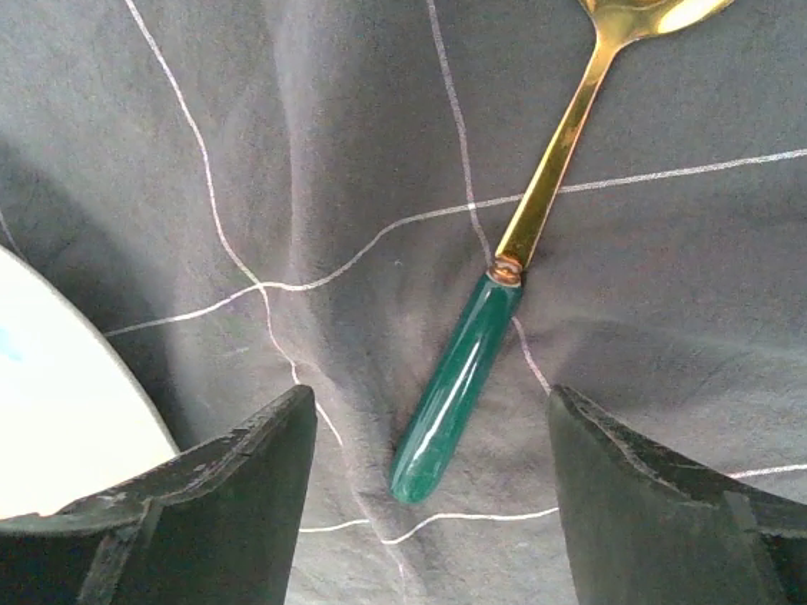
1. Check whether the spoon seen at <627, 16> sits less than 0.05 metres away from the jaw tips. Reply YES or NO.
NO.
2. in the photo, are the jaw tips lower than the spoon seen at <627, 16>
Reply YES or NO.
YES.
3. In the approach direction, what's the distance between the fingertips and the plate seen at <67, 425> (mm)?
27 millimetres.
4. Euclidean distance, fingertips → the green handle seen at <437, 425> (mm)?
16 millimetres.
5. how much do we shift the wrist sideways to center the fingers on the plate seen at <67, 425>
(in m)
Left: 0.142 metres.
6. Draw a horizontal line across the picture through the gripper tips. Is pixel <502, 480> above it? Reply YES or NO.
NO.
